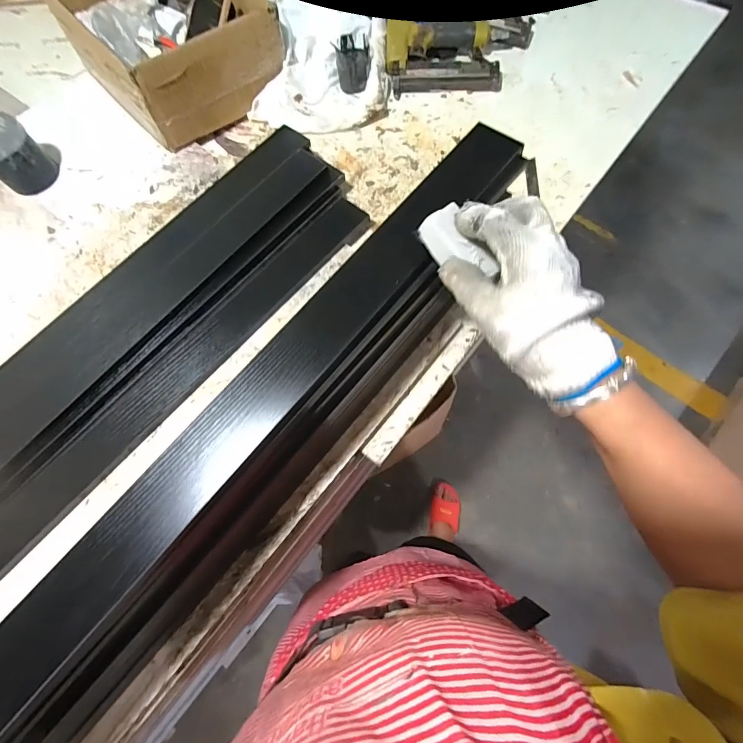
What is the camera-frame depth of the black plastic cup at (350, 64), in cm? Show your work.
Edges: (350, 33), (358, 93)
Physical size parallel to the image plane ≈ 10.2 cm
Apparent size = √((358 − 350)² + (93 − 33)²) = 61 px
Focal length ≈ 380 px
Distance = focal length × physical size ÷ apparent size = 380 × 10.2 ÷ 61 = 63.5 cm
